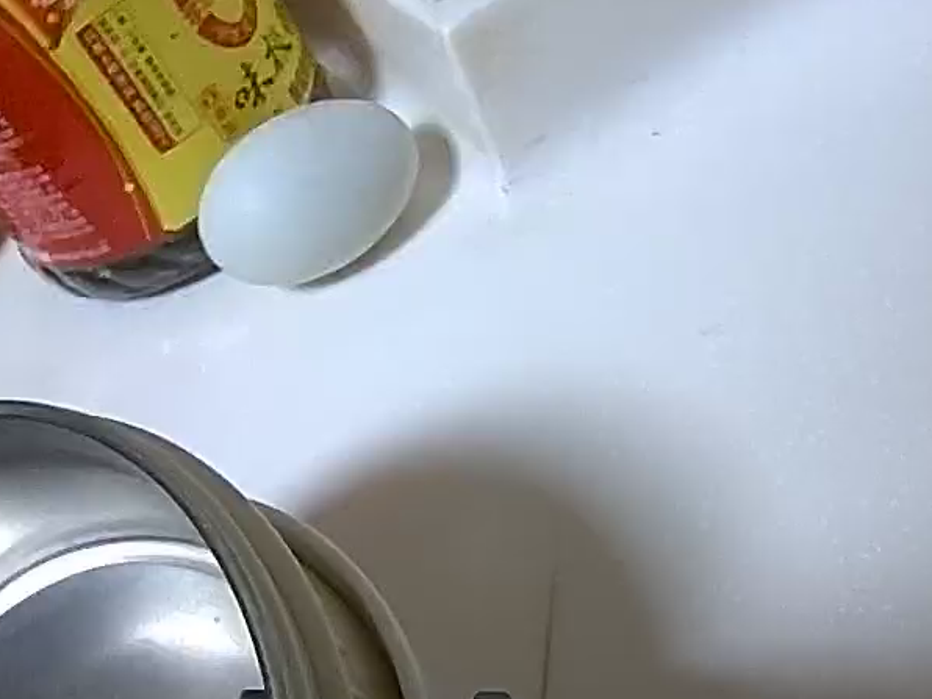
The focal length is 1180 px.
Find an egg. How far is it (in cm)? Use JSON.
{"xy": [316, 180], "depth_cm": 29.8}
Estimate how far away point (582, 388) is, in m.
0.26
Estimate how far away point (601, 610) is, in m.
0.23
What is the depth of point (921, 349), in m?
0.23
